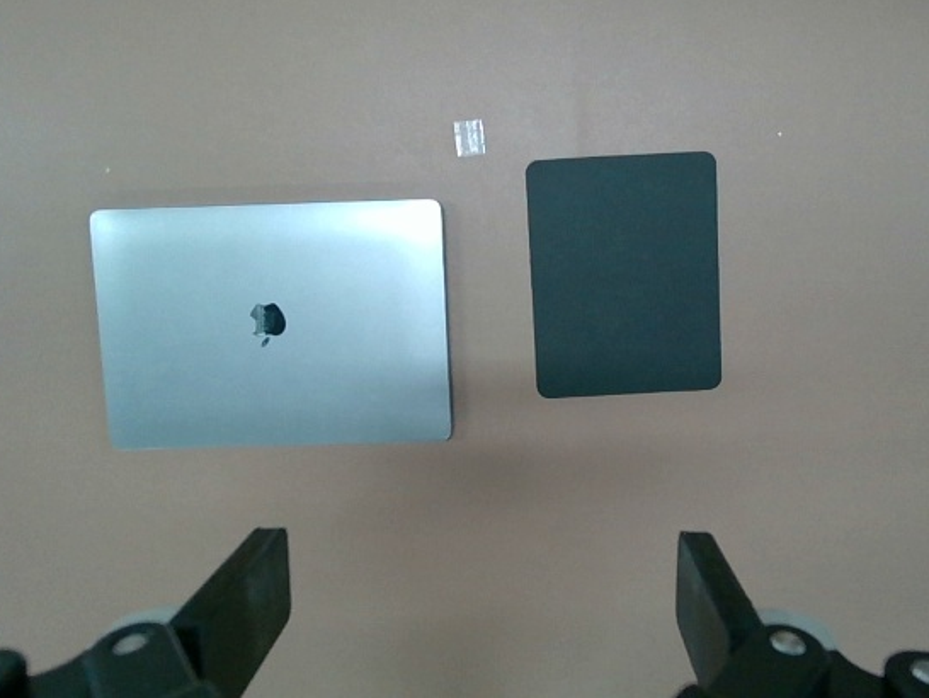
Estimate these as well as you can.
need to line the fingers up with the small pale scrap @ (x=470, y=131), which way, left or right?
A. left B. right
A
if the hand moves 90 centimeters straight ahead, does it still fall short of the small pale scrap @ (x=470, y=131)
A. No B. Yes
A
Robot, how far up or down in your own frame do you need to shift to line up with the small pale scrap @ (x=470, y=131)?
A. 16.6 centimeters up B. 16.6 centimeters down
A
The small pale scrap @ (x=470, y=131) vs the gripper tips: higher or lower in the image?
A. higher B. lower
A
